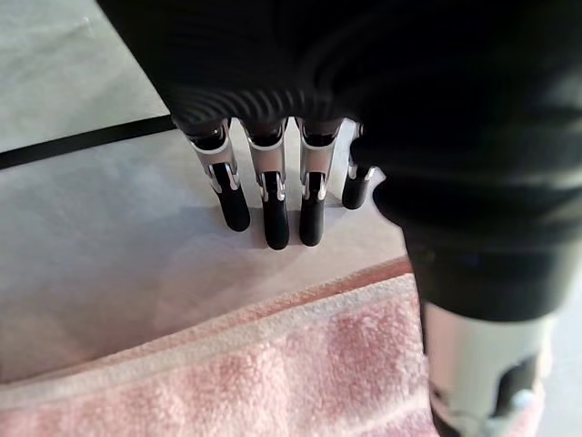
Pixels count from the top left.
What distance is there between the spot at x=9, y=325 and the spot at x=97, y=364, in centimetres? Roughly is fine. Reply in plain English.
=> The spot at x=97, y=364 lies at a distance from the spot at x=9, y=325 of about 5 cm.
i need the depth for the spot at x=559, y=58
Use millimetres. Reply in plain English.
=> Looking through the camera, the spot at x=559, y=58 is about 44 mm away.
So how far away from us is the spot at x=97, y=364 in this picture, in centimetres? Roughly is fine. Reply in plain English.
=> The camera sees the spot at x=97, y=364 at a depth of 13 cm.
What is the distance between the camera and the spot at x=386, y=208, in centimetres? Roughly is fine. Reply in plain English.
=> The camera is separated from the spot at x=386, y=208 by 7 cm.
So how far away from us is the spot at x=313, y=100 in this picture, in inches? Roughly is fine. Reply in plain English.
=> The z-distance from the camera to the spot at x=313, y=100 is 3 in.
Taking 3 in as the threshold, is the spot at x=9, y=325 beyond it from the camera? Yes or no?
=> yes
